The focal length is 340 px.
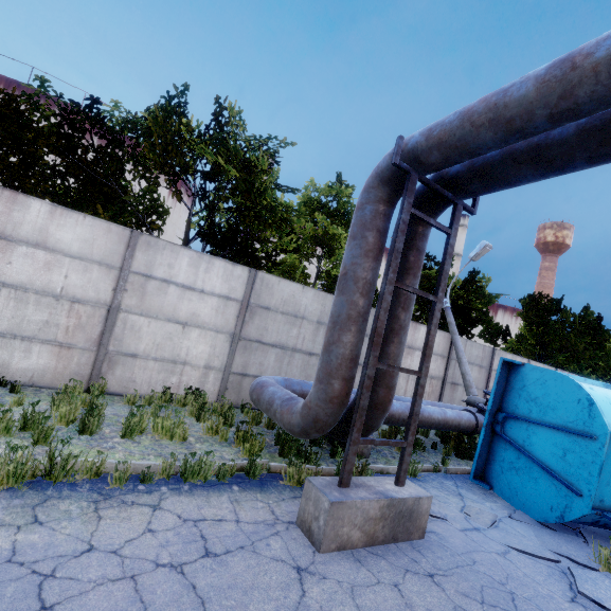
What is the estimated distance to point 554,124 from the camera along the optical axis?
3182mm

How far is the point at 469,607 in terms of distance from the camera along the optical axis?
136 inches

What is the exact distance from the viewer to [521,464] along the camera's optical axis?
6619mm

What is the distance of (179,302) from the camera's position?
8.32 meters

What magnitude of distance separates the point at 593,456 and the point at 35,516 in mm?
7704

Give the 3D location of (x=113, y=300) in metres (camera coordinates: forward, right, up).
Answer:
(7.60, -4.25, 0.11)

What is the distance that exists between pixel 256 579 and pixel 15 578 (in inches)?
75.5

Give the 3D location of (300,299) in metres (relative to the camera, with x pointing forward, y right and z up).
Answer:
(9.79, -0.15, 0.17)

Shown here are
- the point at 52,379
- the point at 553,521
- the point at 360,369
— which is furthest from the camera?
the point at 360,369

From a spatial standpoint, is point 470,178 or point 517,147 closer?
point 517,147

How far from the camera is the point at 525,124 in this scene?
3285 millimetres

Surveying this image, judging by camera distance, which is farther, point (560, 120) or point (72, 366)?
point (72, 366)

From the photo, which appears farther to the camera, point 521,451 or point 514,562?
point 521,451

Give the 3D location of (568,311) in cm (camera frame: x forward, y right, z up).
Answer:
(2342, 1837, -46)

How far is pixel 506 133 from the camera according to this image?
136 inches

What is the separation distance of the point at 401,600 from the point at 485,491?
4.89m

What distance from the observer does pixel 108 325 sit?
756cm

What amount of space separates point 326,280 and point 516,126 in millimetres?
14316

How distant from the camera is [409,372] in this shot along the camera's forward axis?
183 inches

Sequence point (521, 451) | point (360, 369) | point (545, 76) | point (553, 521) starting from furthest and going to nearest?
point (360, 369) > point (521, 451) > point (553, 521) > point (545, 76)

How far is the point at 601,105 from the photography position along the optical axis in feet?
9.35

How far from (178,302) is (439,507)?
6.93 meters

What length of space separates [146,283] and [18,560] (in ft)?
19.5
